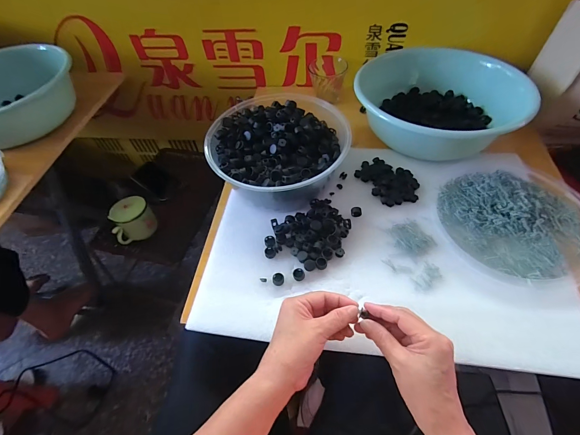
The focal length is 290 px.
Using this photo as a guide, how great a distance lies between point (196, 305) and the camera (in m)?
0.443

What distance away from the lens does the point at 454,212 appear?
0.484m

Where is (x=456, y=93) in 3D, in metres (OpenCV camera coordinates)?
(0.375, -0.279, 0.657)

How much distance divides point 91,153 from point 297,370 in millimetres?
1325

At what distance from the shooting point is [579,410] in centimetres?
71.2

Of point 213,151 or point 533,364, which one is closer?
point 533,364

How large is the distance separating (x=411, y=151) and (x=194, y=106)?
661 mm

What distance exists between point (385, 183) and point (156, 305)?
85.9 centimetres

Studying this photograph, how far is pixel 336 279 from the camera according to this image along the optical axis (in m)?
0.451

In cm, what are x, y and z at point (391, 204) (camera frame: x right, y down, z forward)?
(18.0, -2.3, 51.8)

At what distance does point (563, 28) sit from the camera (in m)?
0.546

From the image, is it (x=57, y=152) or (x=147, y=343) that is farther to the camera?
(x=147, y=343)

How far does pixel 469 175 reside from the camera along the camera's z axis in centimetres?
52.7

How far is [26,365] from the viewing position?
1.053 m

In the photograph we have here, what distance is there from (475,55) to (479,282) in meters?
0.452

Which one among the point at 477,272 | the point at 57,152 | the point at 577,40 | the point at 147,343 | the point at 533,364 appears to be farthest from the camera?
the point at 147,343

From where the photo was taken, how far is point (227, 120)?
0.552m

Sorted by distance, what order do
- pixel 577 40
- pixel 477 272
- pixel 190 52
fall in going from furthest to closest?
pixel 190 52 → pixel 577 40 → pixel 477 272

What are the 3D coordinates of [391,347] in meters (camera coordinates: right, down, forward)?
(0.113, 0.144, 0.324)

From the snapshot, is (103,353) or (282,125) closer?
(282,125)

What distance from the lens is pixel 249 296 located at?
0.442 m

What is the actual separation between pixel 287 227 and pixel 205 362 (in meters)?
0.243

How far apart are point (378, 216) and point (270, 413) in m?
0.339
